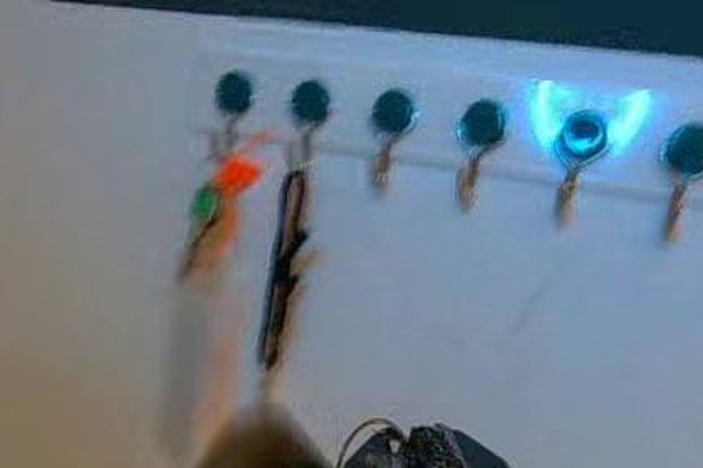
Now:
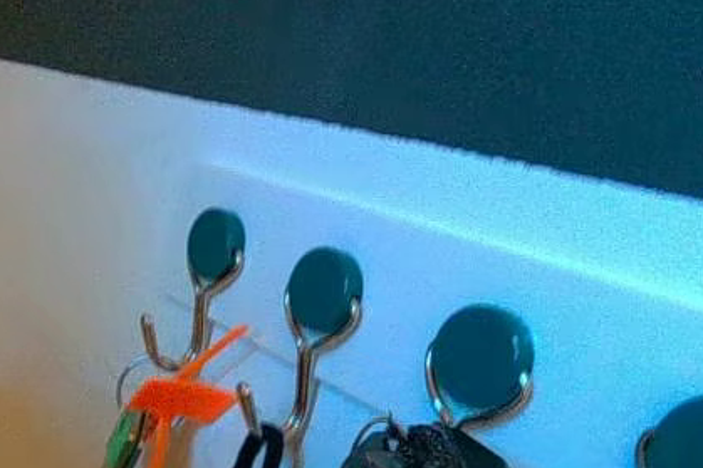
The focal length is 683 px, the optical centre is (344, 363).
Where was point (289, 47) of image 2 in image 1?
out of view
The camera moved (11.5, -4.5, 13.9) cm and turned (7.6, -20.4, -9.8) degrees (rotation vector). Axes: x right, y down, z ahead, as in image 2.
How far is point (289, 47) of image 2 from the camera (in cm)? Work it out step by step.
In image 1: out of view, so can't triangulate
Depth ≈ 17.4 cm
